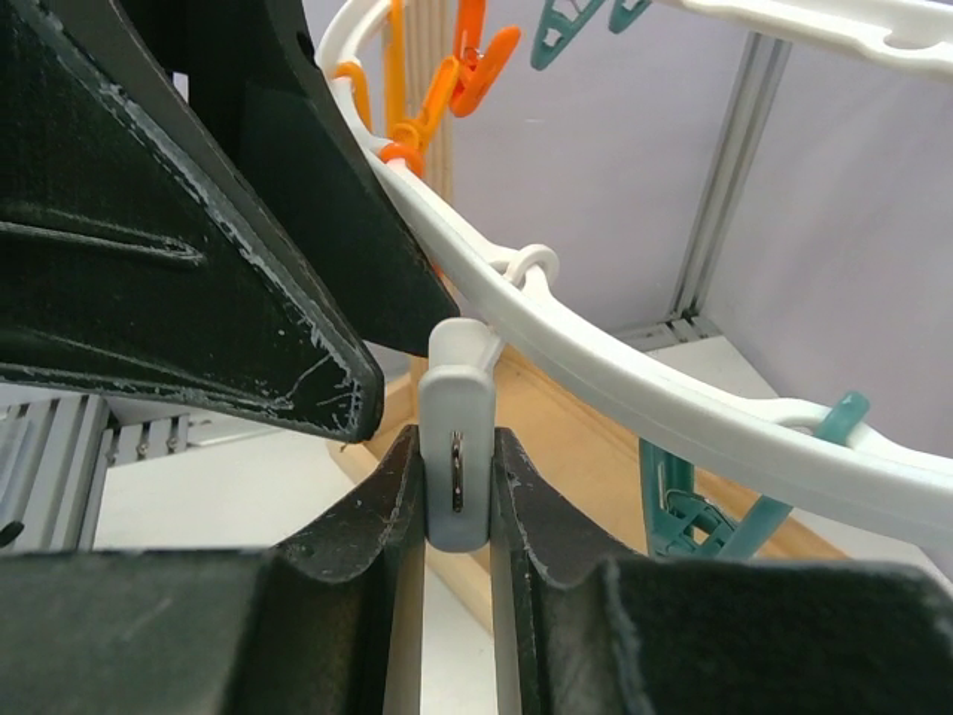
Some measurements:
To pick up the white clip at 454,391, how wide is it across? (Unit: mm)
14 millimetres.
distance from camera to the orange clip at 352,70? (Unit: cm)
15.3 centimetres.
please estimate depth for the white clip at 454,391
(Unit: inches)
4.2 inches.
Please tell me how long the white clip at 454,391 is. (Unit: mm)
48 millimetres.
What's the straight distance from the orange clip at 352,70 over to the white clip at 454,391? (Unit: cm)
9.9 centimetres.
